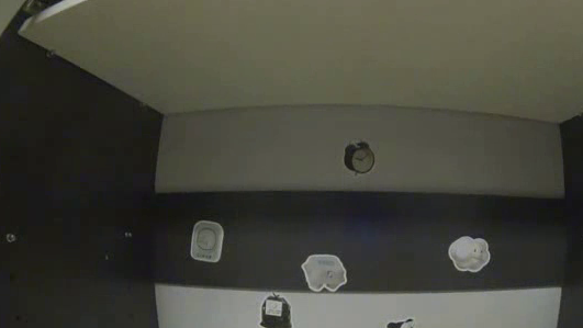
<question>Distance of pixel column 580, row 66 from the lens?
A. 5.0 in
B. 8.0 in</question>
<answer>B.</answer>
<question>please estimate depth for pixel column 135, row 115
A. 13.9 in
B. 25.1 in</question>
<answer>A.</answer>
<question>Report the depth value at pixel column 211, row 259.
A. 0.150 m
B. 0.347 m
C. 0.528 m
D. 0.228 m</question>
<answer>B.</answer>
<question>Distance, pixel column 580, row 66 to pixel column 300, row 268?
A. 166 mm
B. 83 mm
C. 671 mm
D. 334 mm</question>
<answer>D.</answer>
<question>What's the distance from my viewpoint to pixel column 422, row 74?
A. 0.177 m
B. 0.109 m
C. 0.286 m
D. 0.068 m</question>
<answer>C.</answer>
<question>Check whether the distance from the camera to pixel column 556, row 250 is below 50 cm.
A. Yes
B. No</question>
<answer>A.</answer>
